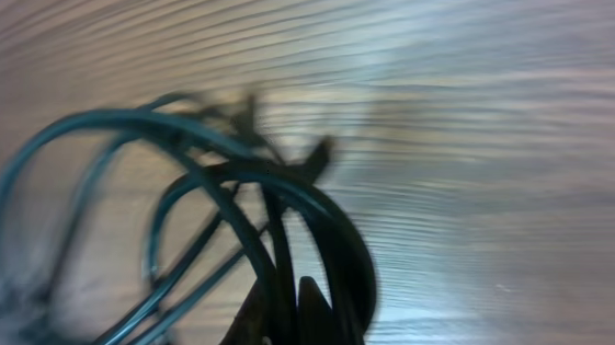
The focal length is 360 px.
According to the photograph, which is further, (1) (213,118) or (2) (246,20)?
(1) (213,118)

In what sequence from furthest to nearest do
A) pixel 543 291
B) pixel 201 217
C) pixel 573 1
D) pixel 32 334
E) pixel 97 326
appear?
pixel 32 334 > pixel 97 326 > pixel 201 217 > pixel 543 291 > pixel 573 1

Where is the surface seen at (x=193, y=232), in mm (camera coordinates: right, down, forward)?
(-95, 50, 296)

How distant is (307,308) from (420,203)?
0.615 feet

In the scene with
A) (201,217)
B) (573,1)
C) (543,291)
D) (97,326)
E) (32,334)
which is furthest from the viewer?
(32,334)

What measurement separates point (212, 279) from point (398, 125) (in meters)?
0.199

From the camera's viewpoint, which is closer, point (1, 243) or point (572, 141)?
point (572, 141)

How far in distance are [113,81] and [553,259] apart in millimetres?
345

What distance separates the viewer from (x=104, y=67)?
280mm

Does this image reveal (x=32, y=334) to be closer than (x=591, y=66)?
No

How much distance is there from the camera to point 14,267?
359 millimetres

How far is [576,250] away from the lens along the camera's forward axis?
229mm

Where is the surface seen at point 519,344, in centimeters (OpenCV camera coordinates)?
(14.7, 11.9, 25.2)

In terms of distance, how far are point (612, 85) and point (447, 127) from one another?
0.293 feet

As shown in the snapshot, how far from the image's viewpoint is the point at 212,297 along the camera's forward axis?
306 mm

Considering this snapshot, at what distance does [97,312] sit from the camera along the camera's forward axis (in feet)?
1.129

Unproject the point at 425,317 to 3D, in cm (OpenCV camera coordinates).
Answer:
(8.6, 10.5, 26.4)

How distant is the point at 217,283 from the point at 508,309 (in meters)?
0.220

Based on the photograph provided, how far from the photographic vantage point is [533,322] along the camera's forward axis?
24.6 centimetres

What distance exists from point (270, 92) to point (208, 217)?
0.376ft

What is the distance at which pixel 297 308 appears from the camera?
76mm

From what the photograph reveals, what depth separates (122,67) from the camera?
27.6 centimetres

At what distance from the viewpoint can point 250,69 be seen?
0.825ft
